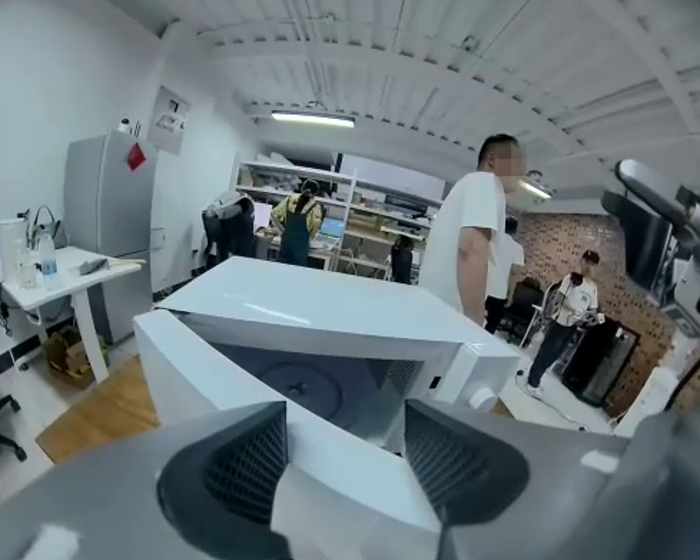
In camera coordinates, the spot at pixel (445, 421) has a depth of 6.4 cm.
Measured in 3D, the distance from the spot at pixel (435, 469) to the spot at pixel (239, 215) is 213.1 cm.
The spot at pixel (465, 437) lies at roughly 5.4 cm from the camera.
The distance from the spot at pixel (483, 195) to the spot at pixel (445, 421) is 95.6 cm.
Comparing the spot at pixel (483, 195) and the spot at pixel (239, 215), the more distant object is the spot at pixel (239, 215).
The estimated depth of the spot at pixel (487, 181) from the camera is 78.7 cm.
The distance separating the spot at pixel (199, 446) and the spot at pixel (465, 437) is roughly 8.2 cm.
